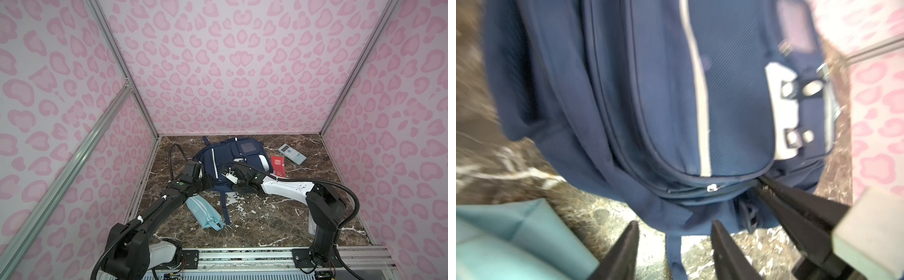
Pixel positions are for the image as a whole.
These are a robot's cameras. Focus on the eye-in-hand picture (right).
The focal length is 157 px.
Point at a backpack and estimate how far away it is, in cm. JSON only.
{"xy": [674, 97], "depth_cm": 12.0}
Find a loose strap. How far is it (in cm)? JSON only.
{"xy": [674, 252], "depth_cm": 20.7}
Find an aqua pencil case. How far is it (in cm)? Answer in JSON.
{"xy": [517, 232], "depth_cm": 12.0}
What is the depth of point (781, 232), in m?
0.326
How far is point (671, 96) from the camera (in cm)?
11.8
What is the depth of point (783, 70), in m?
0.207
